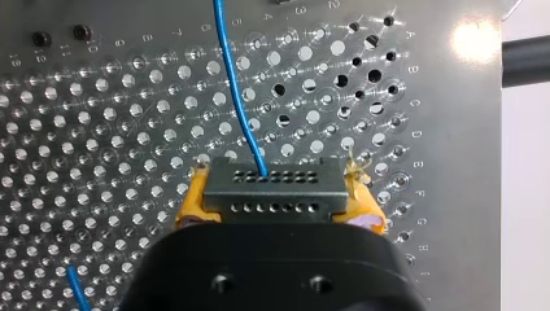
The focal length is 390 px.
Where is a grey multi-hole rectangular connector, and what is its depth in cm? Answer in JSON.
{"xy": [300, 195], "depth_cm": 11.3}
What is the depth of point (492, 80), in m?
0.231
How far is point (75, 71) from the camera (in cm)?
26.8
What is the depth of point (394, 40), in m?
0.232
